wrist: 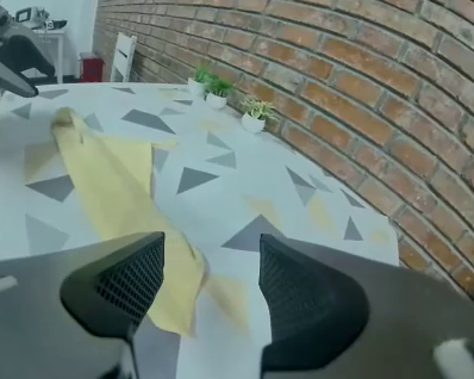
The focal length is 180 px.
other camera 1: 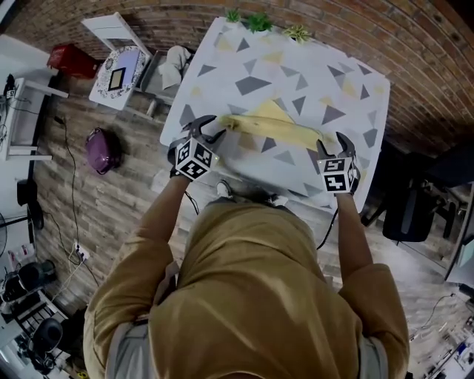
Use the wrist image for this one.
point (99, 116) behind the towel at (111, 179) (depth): 7 centimeters
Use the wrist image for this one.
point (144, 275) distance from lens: 8 centimeters
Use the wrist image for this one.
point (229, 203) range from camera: 25 centimeters
